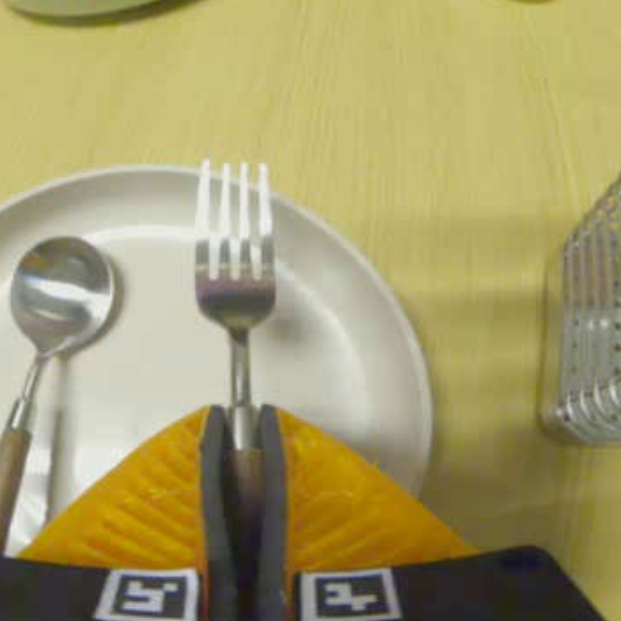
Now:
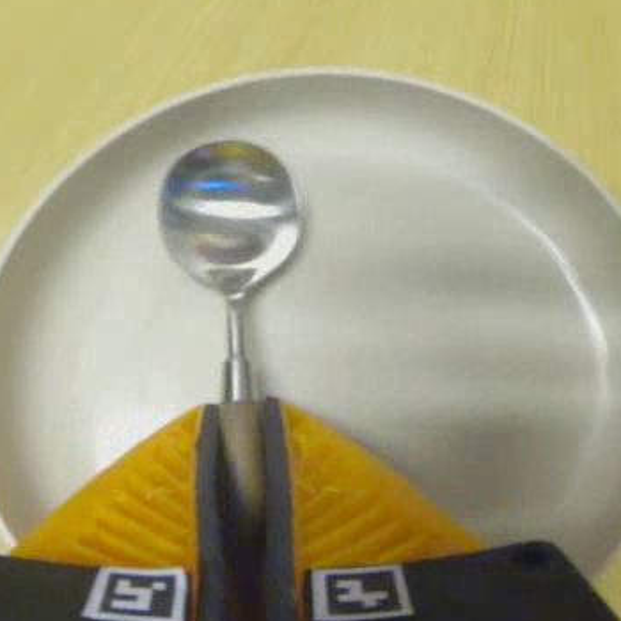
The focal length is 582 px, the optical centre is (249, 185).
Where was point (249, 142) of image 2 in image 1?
[68, 236]
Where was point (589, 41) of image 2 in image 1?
[378, 69]
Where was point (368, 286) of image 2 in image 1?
[162, 338]
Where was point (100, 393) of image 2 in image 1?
out of view
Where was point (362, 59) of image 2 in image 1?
[158, 140]
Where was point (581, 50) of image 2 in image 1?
[368, 81]
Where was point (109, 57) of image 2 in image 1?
out of view
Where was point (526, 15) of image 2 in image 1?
[312, 59]
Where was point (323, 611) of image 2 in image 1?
on the gripper
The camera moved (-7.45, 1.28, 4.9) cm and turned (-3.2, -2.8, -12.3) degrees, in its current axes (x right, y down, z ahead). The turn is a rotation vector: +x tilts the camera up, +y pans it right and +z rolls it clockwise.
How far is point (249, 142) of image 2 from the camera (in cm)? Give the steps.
In image 1: (68, 236)
Lens distortion: too large to triangulate
Estimated depth ≈ 19.5 cm
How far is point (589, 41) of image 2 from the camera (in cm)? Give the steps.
In image 1: (378, 69)
Lens distortion: too large to triangulate
Estimated depth ≈ 26.0 cm
